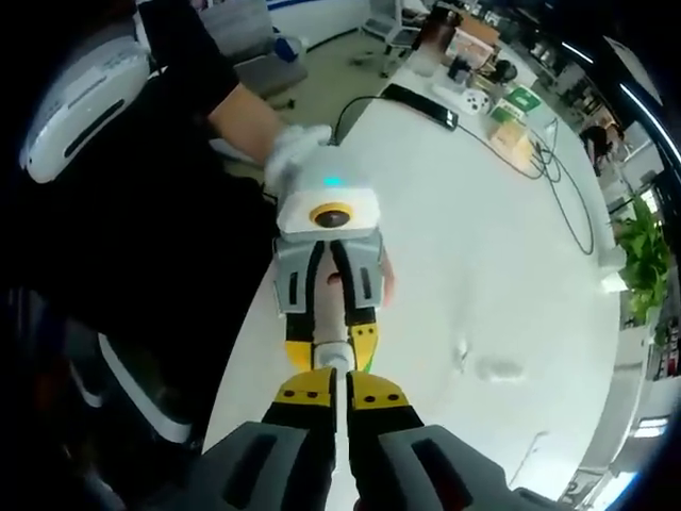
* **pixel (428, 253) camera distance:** 0.29 meters.
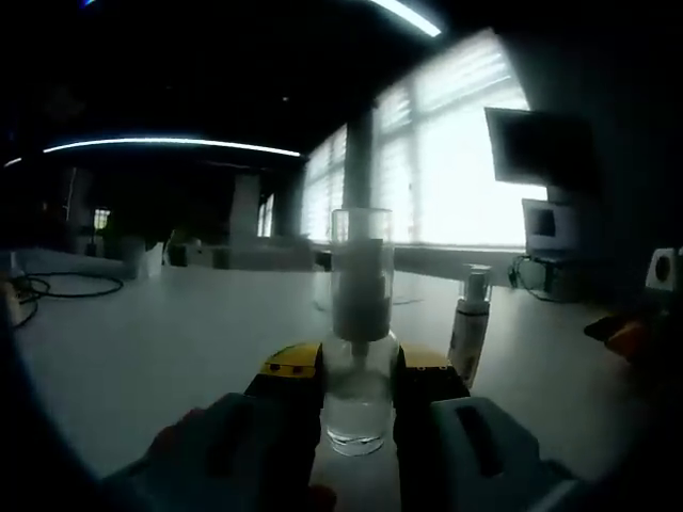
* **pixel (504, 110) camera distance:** 0.72 meters.
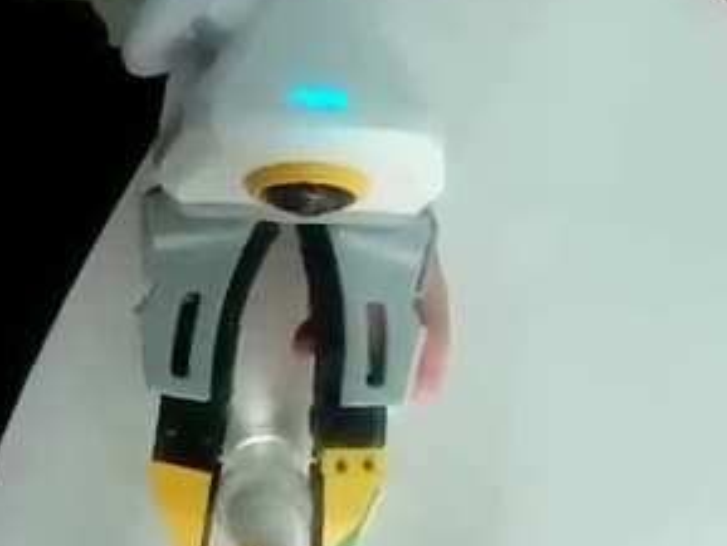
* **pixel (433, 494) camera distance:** 0.24 meters.
